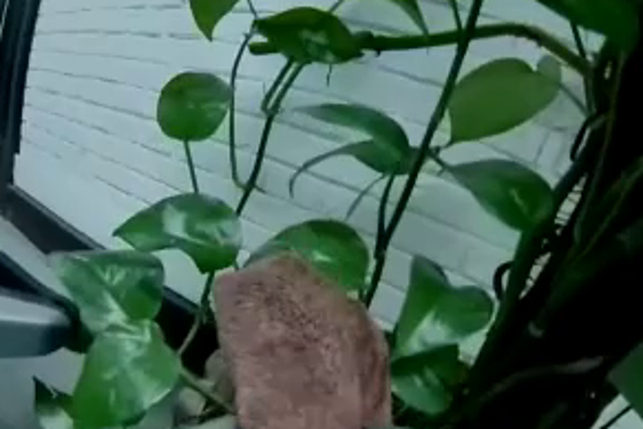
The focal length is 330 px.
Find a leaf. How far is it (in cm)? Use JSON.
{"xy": [197, 224], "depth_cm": 18.8}
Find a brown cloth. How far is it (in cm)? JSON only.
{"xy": [306, 354], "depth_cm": 8.8}
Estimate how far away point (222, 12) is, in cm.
26.4
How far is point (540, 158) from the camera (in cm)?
41.8
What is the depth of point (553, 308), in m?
0.138
